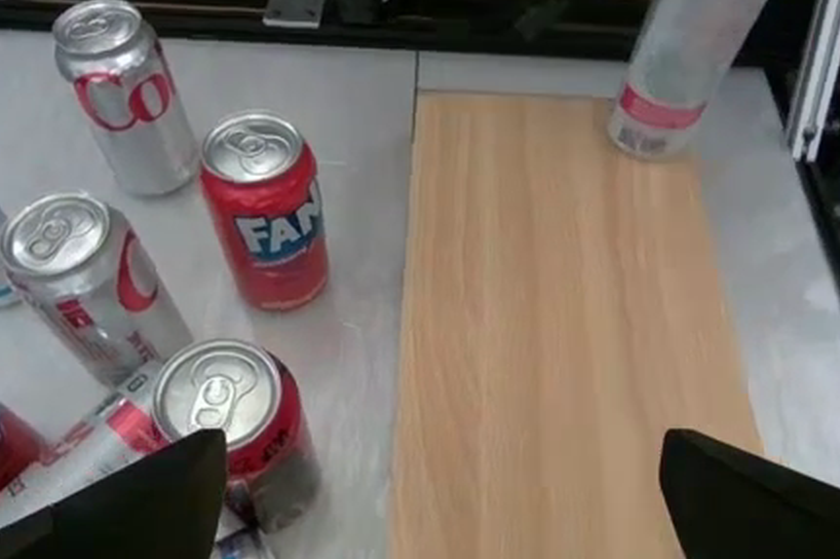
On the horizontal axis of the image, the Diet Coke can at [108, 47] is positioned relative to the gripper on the left.
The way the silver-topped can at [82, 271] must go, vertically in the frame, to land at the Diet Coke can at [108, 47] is up.
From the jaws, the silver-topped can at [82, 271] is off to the left as seen in the photo.
